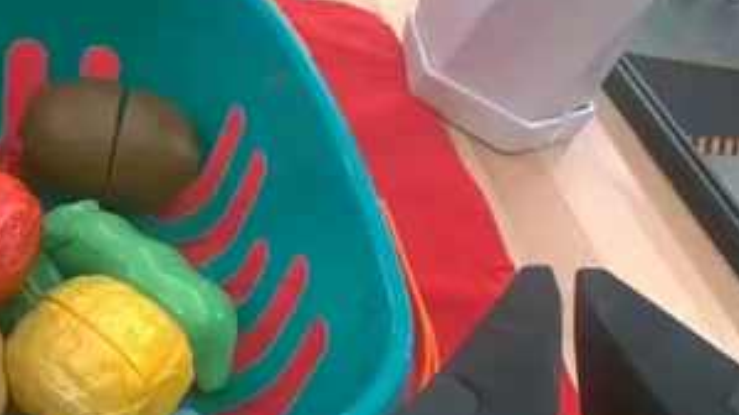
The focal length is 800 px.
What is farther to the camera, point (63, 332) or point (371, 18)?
point (371, 18)

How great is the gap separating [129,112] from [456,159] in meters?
0.19

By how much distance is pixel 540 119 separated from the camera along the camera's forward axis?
1.547ft

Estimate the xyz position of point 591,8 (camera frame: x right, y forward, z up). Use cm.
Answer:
(11.8, 41.0, 10.5)

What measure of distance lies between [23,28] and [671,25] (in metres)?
3.40

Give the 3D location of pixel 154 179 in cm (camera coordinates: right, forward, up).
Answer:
(-8.3, 32.9, 1.2)

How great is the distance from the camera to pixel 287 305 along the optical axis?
0.29 meters

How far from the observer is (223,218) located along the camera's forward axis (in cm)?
33.4

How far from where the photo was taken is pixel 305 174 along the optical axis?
0.29m

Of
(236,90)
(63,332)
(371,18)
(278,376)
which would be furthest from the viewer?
(371,18)

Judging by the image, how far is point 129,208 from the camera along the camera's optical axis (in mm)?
333

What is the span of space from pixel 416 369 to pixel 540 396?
0.531ft

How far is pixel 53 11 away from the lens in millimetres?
323

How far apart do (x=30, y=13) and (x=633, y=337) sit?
0.30 metres

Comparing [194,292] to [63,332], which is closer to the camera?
[63,332]

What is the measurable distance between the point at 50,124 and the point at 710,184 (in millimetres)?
390

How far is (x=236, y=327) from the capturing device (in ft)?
0.98

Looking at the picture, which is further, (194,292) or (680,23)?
(680,23)

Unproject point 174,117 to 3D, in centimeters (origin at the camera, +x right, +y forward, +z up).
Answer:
(-7.7, 33.5, 3.7)

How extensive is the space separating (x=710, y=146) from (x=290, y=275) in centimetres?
264.6

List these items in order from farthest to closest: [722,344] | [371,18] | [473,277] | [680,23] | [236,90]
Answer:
[680,23]
[371,18]
[722,344]
[473,277]
[236,90]

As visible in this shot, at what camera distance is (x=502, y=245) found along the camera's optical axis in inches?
16.02

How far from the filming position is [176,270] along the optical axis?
0.30 meters
